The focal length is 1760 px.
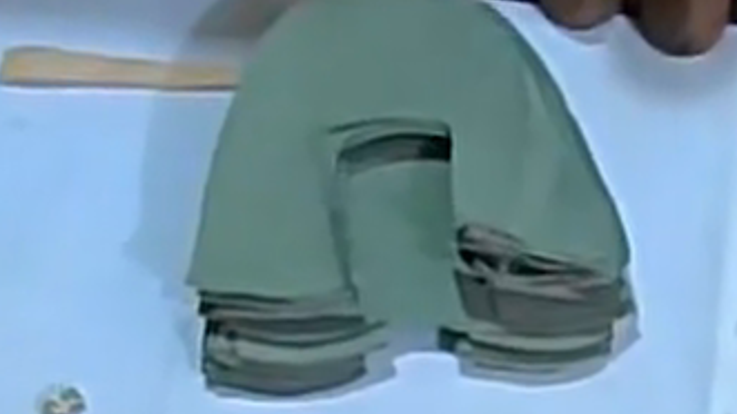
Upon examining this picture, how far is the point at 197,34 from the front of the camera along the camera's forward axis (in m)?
0.838

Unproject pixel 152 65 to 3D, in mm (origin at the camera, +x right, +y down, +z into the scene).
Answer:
(-100, -66, 828)

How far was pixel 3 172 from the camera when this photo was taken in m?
0.796

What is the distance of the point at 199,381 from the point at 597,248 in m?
0.171

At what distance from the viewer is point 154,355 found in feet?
2.403

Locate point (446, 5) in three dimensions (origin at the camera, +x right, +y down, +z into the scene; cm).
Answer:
(3.4, -8.8, 77.9)

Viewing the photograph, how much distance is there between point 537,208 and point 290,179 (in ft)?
0.340

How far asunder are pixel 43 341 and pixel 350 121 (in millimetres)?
159

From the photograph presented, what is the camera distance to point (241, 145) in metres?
0.744

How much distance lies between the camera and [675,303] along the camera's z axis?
0.730 metres

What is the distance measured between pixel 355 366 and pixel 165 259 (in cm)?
10.3

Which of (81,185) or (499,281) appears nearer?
(499,281)

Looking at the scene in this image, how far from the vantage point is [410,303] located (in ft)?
2.377

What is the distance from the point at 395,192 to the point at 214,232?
7.8cm

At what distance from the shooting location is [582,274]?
68.7 centimetres

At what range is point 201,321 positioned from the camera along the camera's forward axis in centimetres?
73.5

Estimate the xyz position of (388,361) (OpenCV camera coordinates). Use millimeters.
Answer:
(8, 63, 719)

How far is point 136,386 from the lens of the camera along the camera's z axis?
0.724m

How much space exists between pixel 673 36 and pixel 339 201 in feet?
0.571
